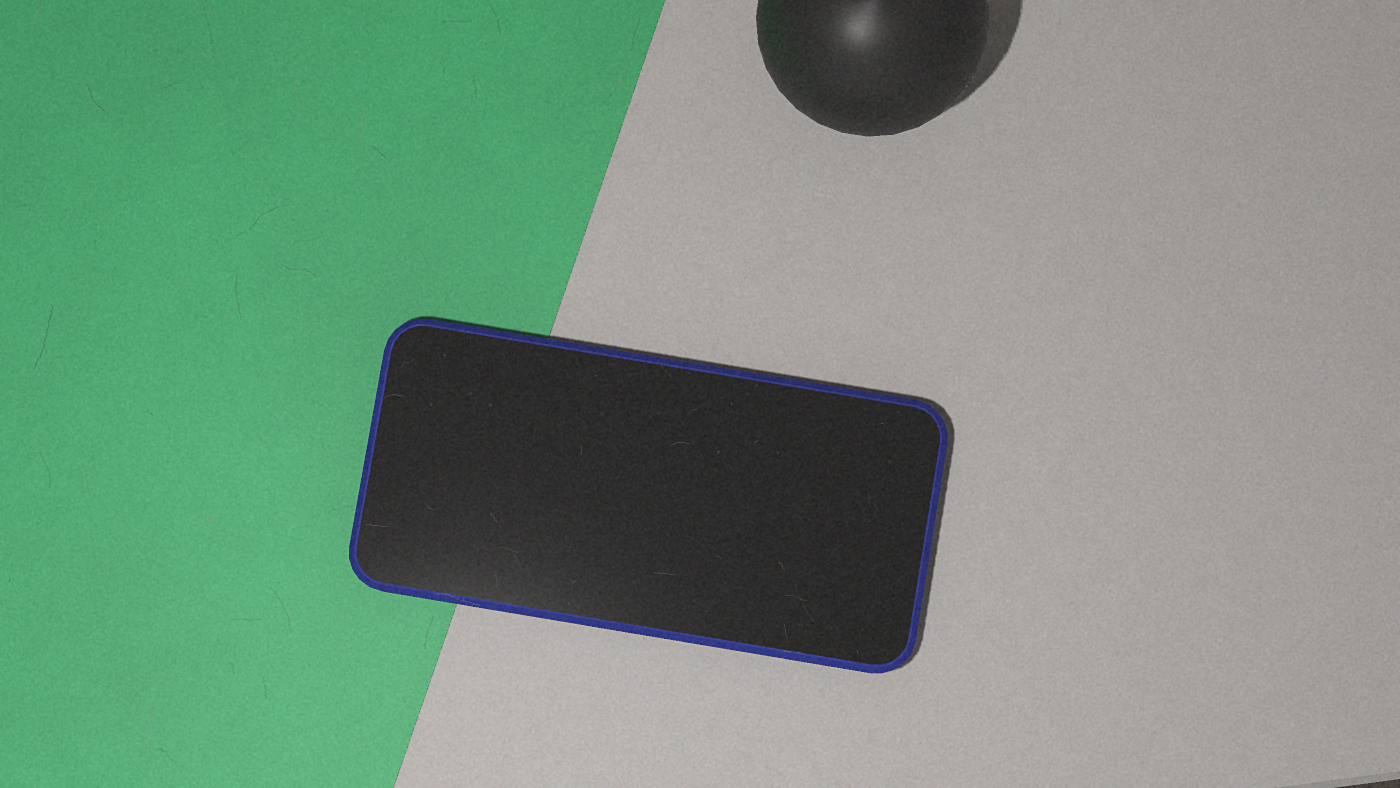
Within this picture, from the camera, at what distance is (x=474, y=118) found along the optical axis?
32.91 inches

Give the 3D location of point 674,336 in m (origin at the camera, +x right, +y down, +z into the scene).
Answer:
(-0.006, -0.014, 0.831)

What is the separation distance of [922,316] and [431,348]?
123 millimetres

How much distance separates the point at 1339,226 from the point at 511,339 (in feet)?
0.686

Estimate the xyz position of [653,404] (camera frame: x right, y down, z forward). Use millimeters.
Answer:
(-11, 3, 820)

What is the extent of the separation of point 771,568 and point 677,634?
0.028 metres

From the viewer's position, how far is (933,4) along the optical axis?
785mm

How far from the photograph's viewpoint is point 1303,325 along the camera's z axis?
83.1cm

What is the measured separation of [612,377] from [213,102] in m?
0.123

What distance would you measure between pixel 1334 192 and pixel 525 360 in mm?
207

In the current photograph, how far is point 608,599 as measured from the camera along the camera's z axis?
81.5 cm

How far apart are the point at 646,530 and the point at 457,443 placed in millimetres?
51

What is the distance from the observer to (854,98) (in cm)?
79.2

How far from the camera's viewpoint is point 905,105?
79.4 centimetres

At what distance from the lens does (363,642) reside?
0.823m

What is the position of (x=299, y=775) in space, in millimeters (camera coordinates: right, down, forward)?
(-99, 94, 820)

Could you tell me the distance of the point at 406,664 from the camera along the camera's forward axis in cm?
82.2

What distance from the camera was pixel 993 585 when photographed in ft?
2.705
